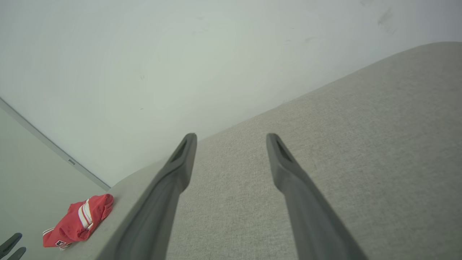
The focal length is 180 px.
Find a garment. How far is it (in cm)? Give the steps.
Pixel: (87, 212)
Edge pixels: (53, 246), (107, 194)
Apparent span = √((107 − 53)² + (246 − 194)²) = 75 px
Actual span ≈ 18.5 cm
Distance = focal length × actual span / apparent span = 180 × 18.5 / 75 = 44.4 cm
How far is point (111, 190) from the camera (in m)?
0.65
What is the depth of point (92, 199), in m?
0.50
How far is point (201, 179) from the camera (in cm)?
35.1
